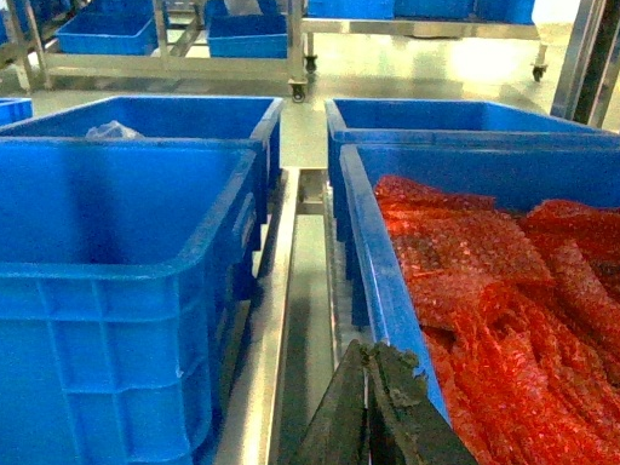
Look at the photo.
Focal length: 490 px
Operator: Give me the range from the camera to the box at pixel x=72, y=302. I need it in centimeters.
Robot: That's 26.1 cm.
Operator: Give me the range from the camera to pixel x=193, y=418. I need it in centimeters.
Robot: That's 31.7 cm.
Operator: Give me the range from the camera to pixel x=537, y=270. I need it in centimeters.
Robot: That's 43.1 cm.
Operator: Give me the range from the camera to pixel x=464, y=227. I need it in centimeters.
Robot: That's 50.1 cm.
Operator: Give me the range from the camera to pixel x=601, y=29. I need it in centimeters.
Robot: That's 76.5 cm.
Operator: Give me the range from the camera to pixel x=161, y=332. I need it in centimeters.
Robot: That's 27.4 cm.
